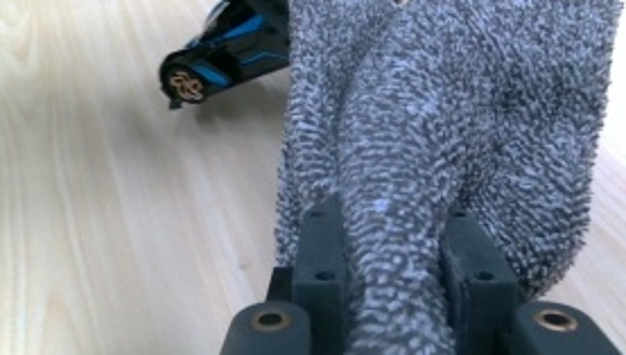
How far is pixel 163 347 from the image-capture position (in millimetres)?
190

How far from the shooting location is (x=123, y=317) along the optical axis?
20.2 cm

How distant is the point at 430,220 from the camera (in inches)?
3.49

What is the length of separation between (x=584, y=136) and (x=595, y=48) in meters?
0.020

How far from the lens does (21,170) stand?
0.274 m

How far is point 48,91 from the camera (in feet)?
1.067

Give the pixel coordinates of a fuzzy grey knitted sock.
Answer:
(453,100)

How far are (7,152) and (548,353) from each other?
306 mm

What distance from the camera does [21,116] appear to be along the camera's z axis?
0.310 metres

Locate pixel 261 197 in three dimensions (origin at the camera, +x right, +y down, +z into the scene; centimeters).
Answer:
(-2.4, 1.0, 23.8)

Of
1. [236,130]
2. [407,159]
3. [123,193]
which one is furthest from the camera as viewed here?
[236,130]

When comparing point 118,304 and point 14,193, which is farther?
point 14,193

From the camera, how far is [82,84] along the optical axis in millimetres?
326

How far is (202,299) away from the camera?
202mm

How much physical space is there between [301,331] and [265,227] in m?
0.160

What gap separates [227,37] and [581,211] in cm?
17.0

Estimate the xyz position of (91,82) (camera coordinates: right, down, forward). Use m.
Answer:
(-0.140, -0.060, 0.326)

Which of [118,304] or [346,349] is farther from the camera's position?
[118,304]
